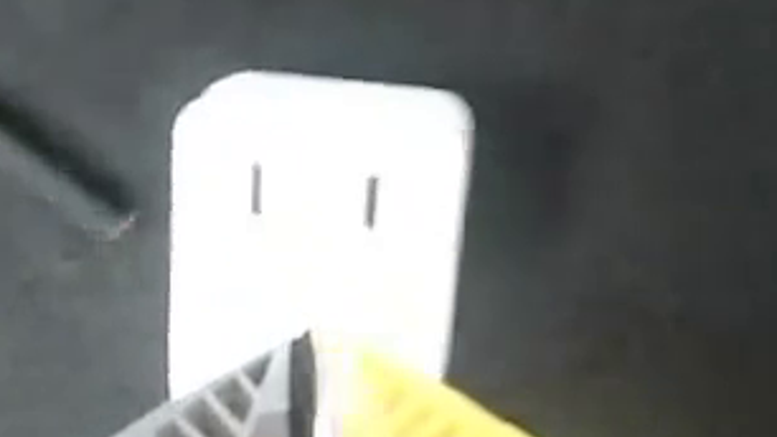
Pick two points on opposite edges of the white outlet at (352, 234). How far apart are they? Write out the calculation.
Physical size ≈ 3.0 cm
Edge pixels: (174, 231), (461, 237)
Apparent size = sqrt((461 - 174)^2 + (237 - 231)^2) = 287 px
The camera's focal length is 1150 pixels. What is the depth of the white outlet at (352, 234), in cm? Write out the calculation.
Distance = focal length * physical size / apparent size = 1150 * 3.0 / 287 = 12.0 cm
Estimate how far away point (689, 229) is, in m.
0.140
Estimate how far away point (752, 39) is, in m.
0.134
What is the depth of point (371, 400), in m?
0.116
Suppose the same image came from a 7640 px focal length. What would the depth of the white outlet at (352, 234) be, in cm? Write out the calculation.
Distance = focal length * physical size / apparent size = 7640 * 3.0 / 287 = 79.9 cm
